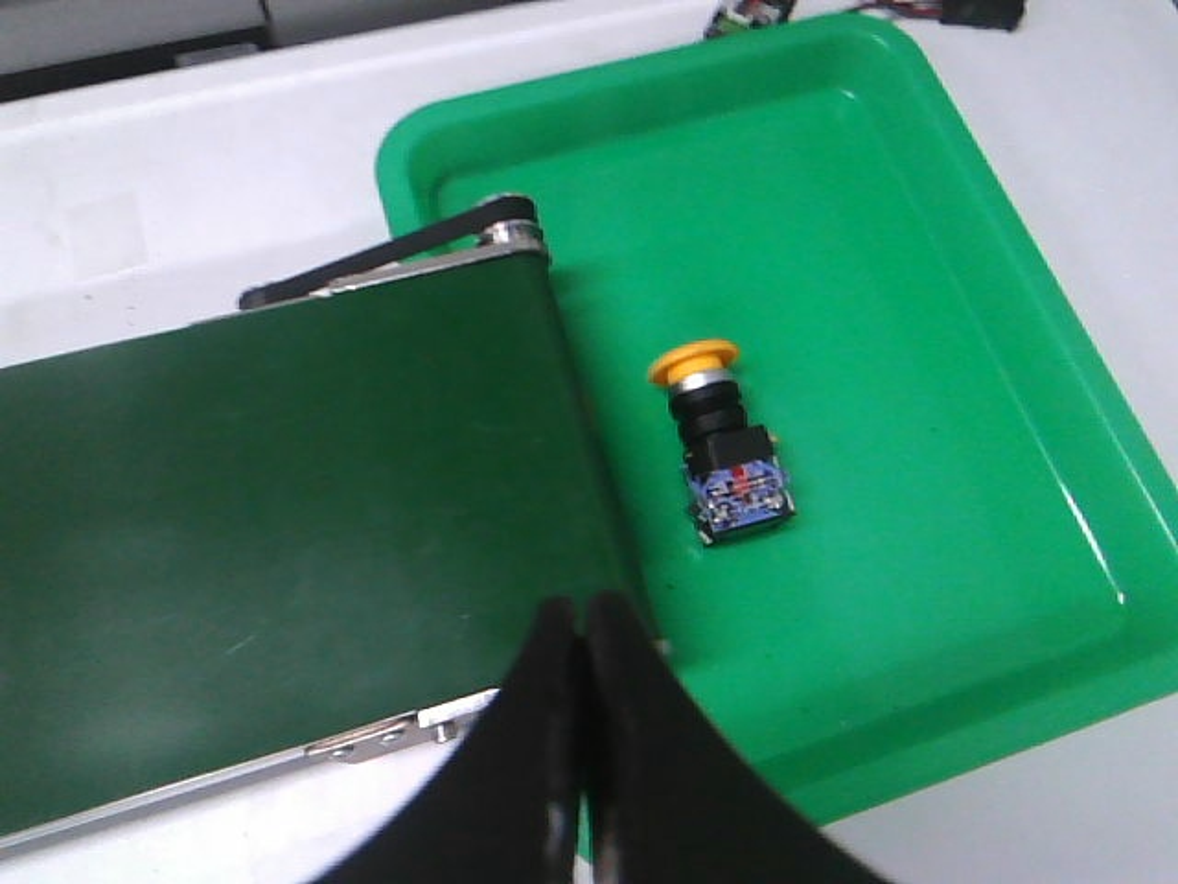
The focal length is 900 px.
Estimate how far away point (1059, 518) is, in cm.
36.7
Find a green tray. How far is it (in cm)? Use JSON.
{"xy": [783, 192], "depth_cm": 43.1}
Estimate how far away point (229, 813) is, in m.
0.316
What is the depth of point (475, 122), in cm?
40.4
